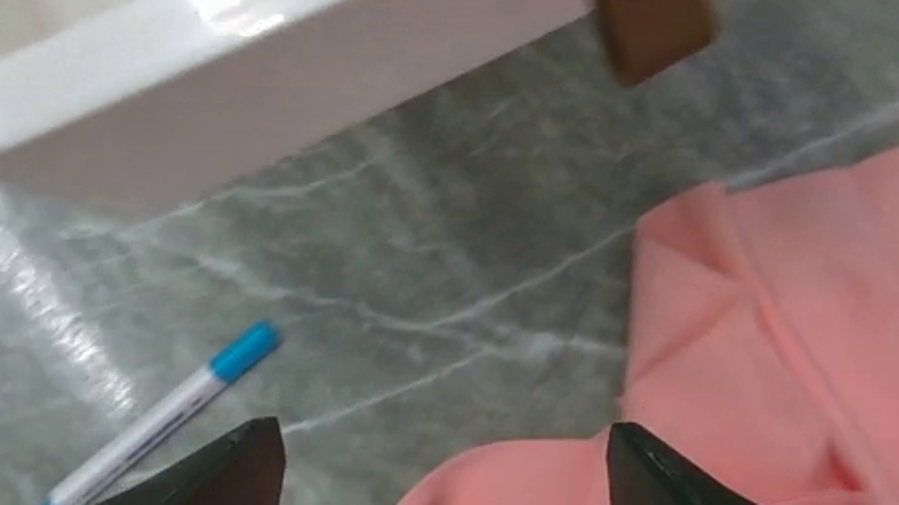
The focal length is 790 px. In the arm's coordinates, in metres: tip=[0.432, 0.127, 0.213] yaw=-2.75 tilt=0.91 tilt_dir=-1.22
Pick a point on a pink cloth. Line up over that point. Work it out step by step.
Pink cloth: pixel (861, 339)
Where the gripper would land: (438, 396)
Gap right in the image ≈ 0.183 m
Gap up in the image ≈ 0.025 m
Image right, in the arm's axes = (cos(yaw), sin(yaw)) = (cos(-2.75), sin(-2.75)) = (-0.924, -0.382)
Image up, in the arm's axes = (-sin(yaw), cos(yaw)) = (0.382, -0.924)
Move = gap right * image right + gap up * image up = 0.183 * (-0.924, -0.382) + 0.025 * (0.382, -0.924) = (-0.160, -0.093) m
New position = tip + move = (0.432, 0.127) + (-0.160, -0.093) = (0.272, 0.034) m
Distance to move = sqrt((-0.160)^2 + (-0.093)^2) = 0.185 m
Lined up before moving (within 0.02 m)? 0.185 >= 0.02, so no
